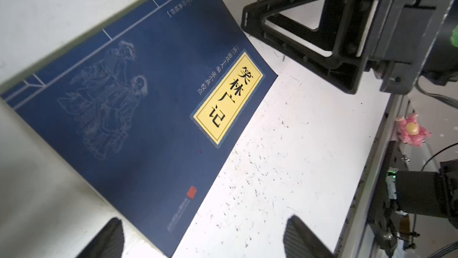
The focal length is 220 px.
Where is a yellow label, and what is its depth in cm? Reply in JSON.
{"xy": [216, 114], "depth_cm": 19.0}
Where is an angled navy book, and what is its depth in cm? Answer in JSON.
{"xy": [143, 104], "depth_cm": 15.5}
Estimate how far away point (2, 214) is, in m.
0.11
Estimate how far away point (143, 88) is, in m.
0.16
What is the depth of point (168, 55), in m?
0.17
